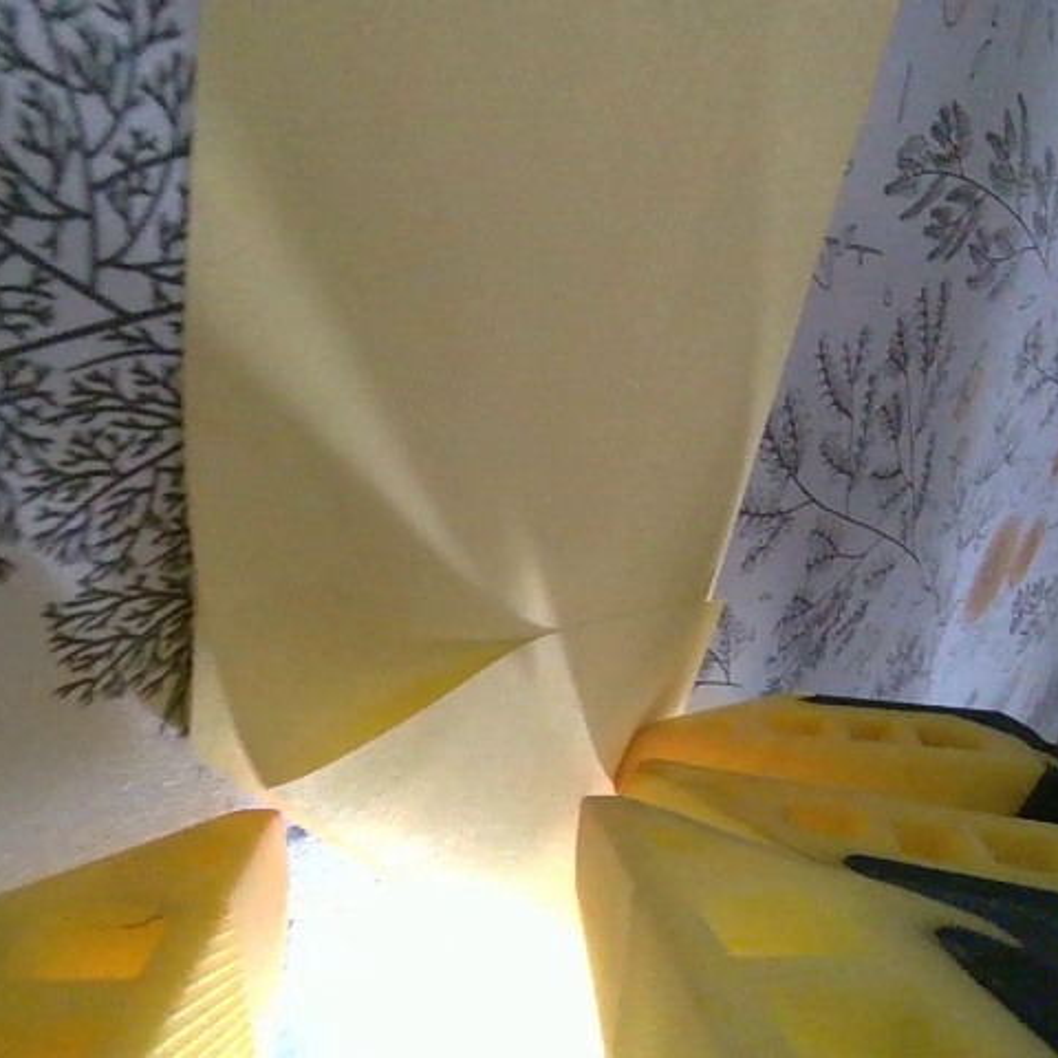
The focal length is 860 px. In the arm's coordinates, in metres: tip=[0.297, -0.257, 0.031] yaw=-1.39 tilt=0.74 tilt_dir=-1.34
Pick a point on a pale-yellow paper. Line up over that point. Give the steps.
Pale-yellow paper: pixel (505, 241)
Where the gripper would land: (349, 778)
Offset right in the image ≈ 0.023 m
Offset up in the image ≈ 0.061 m
Image right, in the arm's axes = (cos(yaw), sin(yaw)) = (cos(-1.39), sin(-1.39)) = (0.180, -0.984)
Image up, in the arm's axes = (-sin(yaw), cos(yaw)) = (0.984, 0.180)
Move = offset right * image right + offset up * image up = 0.023 * (0.180, -0.984) + 0.061 * (0.984, 0.180) = (0.064, -0.012) m
Goal = tip + move = (0.297, -0.257) + (0.064, -0.012) = (0.361, -0.269) m
Distance to move = sqrt(0.064^2 + (-0.012)^2) = 0.065 m
Lined up already (within 0.02 m)? 0.065 >= 0.02, so no
